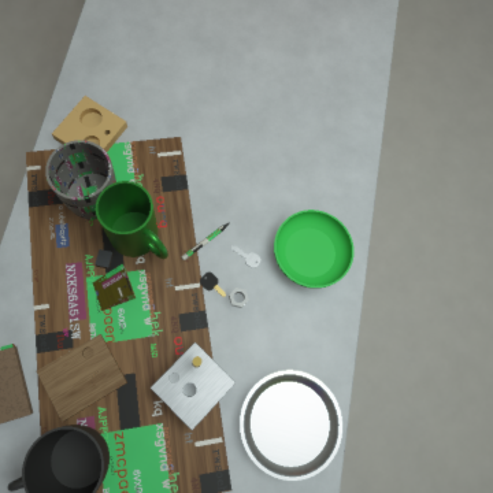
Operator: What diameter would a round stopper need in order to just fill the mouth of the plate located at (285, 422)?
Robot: 133 mm
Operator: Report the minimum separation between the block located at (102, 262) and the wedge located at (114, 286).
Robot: 10 mm
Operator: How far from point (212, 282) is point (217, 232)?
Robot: 77 mm
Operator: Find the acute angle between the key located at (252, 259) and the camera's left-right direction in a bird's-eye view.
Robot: 33 deg
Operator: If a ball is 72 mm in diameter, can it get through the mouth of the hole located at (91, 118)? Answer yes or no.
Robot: no
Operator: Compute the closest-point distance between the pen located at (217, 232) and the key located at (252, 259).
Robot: 26 mm
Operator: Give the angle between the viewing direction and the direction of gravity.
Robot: 17 deg
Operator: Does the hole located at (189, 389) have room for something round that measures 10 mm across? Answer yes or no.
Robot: yes
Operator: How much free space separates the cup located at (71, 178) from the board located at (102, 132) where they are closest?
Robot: 10 mm
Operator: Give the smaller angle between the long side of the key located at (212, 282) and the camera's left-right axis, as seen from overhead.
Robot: 42 deg
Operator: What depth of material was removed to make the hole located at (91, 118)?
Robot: 12 mm
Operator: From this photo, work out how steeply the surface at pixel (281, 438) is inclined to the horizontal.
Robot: 0 deg
